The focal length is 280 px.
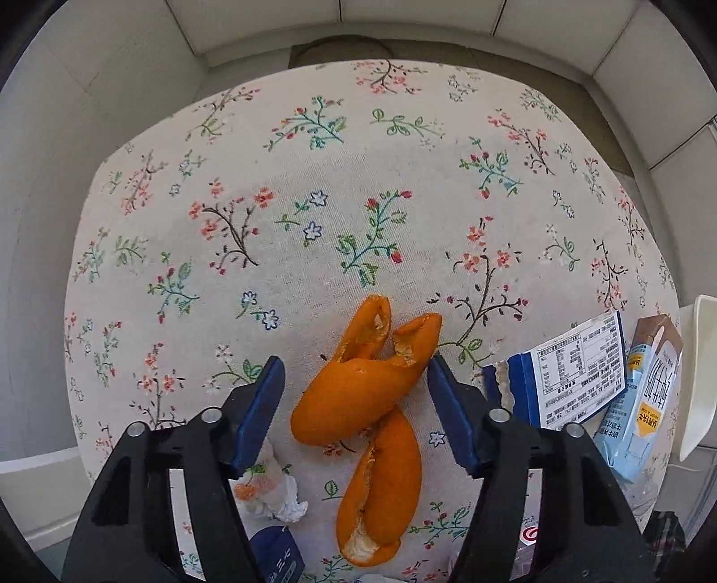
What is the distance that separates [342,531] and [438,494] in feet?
0.188

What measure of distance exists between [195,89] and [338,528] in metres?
0.880

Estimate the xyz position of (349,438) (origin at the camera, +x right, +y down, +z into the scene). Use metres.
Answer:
(-0.004, 0.074, 0.127)

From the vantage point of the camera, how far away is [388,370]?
104 mm

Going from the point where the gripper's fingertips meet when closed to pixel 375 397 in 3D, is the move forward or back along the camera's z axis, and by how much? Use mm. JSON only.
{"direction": "back", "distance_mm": 28}

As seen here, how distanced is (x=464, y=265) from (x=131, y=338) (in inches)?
8.09

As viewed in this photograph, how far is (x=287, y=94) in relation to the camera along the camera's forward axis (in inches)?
5.75

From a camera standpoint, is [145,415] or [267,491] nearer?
[267,491]

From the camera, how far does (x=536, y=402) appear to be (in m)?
0.111

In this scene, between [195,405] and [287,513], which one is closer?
[287,513]

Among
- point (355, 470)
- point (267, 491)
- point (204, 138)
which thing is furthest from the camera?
point (204, 138)

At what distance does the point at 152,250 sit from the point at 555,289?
0.817 feet

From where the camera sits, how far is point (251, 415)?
0.077m

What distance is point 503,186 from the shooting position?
0.141m

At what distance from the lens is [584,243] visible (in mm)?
141

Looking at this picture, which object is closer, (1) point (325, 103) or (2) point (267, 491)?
(2) point (267, 491)

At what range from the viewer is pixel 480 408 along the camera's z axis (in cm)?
7.9

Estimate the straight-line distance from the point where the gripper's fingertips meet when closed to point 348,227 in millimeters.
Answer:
68

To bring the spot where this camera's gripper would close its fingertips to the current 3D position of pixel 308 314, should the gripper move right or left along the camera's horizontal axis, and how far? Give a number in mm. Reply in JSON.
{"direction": "left", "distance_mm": 24}

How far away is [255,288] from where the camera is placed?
0.132m

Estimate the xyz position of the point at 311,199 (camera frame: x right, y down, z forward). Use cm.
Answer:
(-2.4, -4.9, 13.6)

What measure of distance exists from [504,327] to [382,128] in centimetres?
13.1

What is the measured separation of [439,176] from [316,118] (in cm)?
8.2

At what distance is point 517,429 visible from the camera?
66 mm

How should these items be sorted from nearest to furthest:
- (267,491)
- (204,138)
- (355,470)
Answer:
(267,491)
(355,470)
(204,138)

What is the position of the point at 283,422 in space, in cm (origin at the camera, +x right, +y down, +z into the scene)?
(-3.8, 6.6, 12.7)

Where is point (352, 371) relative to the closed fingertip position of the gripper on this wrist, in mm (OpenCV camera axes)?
(-2, -5, -28)
